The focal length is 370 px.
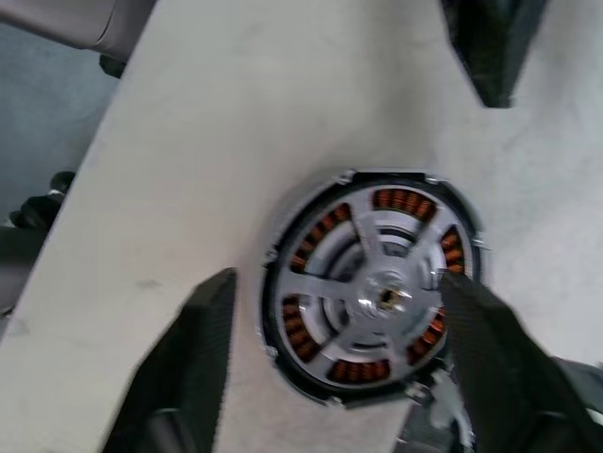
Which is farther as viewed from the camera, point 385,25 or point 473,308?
point 385,25

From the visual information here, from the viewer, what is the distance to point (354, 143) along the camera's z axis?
0.155m

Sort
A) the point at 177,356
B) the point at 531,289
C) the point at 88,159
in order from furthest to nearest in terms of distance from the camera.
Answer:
the point at 531,289 → the point at 88,159 → the point at 177,356

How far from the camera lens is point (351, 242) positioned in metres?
0.135

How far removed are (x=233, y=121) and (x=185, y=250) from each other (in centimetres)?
5.1

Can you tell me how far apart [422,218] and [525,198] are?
0.091 meters

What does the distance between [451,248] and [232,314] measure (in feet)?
0.283

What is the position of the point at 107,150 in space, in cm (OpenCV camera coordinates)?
(-6.5, -2.5, 12.6)

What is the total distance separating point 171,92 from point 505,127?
15.3cm

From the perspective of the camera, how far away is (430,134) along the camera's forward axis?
16.7 cm

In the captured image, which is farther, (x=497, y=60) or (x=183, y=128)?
(x=183, y=128)

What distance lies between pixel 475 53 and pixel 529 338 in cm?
6.8

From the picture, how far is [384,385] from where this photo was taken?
14.2 centimetres

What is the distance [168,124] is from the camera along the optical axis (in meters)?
0.131

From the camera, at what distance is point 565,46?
18.3 cm

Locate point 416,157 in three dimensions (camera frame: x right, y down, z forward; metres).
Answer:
(0.052, -0.030, 0.166)

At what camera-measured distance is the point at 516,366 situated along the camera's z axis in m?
0.067

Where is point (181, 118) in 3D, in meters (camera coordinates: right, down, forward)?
(-0.041, -0.037, 0.132)

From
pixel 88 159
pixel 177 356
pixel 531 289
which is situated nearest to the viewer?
pixel 177 356

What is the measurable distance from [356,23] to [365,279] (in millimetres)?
100

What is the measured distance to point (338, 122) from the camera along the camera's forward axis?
0.151 metres

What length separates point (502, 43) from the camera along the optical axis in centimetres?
8.8

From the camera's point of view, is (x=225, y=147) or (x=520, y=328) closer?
(x=520, y=328)
